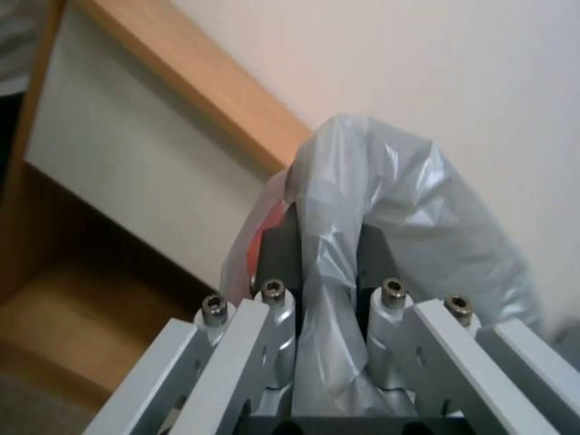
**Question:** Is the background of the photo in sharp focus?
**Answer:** No, the background appears soft and somewhat blurry.

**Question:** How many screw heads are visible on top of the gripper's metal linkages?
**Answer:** There are four screw heads visible on the gripper.

**Question:** Estimate the camera's range to the point at (289, 357). Measure in m. Format: JSON
**Answer:** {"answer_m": 0.094}

**Question:** Assess if the point at (54, 77) is at a larger distance from the camera than the point at (515, 236). Format: JSON
**Answer:** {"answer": false}

**Question:** How far does the point at (272, 142) lie from the point of view of this shot (m)? Format: JSON
**Answer:** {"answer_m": 0.349}

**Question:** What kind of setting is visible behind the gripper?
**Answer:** The setting appears to be indoors, with wooden furniture beside a plain, pale wall.

**Question:** I need to know which of the bag at (387, 187) and the point at (153, 75) is farther from the camera. Format: JSON
**Answer:** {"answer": "point at (153, 75)"}

